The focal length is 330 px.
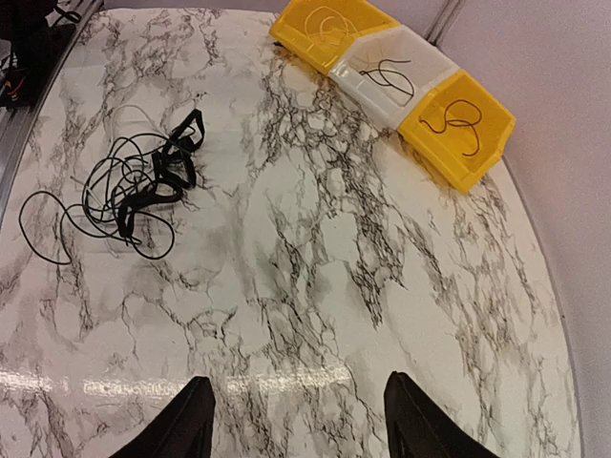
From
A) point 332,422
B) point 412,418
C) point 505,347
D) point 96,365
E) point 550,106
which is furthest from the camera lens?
point 550,106

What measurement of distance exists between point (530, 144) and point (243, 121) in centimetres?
46.6

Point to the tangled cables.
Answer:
(134, 186)

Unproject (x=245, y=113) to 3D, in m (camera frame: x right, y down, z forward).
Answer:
(-0.063, -0.138, 0.383)

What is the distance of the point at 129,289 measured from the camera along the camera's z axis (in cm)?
26.0

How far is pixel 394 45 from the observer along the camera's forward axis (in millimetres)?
471

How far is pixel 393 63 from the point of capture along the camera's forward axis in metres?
0.502

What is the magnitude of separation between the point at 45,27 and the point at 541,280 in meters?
0.803

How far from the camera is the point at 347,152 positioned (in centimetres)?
39.2

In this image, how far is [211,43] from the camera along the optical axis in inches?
17.24

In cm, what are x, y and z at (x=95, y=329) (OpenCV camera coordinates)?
(-17.3, 8.9, 23.7)

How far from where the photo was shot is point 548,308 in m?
0.367

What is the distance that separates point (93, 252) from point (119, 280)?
4.0 cm

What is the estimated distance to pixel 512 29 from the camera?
0.443 m

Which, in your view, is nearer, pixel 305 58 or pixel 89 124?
pixel 89 124

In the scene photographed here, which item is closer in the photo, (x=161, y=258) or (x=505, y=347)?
(x=161, y=258)

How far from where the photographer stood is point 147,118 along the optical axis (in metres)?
0.345

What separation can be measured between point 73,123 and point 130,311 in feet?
0.799
